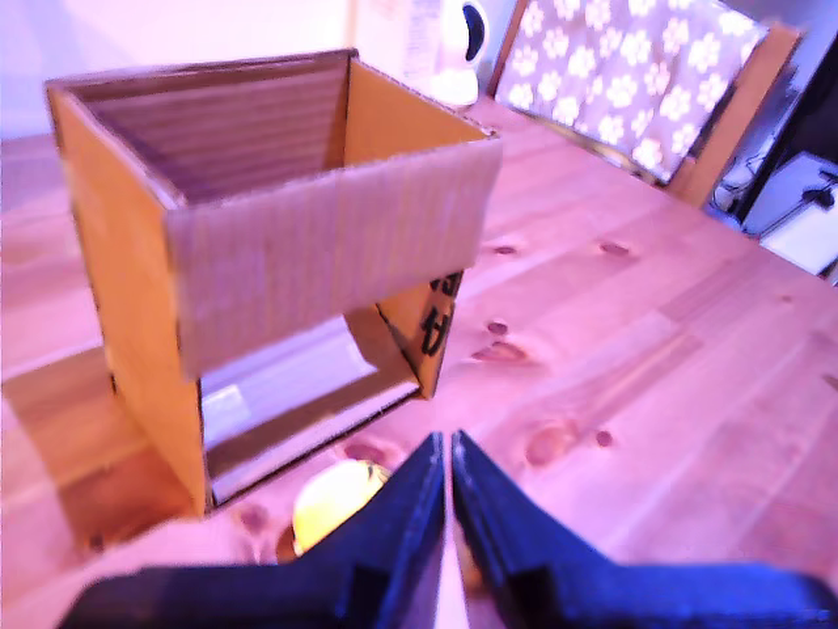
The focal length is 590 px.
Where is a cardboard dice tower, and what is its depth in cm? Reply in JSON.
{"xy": [280, 212], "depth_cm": 20.0}
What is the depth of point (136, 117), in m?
0.256
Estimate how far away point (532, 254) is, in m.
0.510
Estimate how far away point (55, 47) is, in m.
0.502
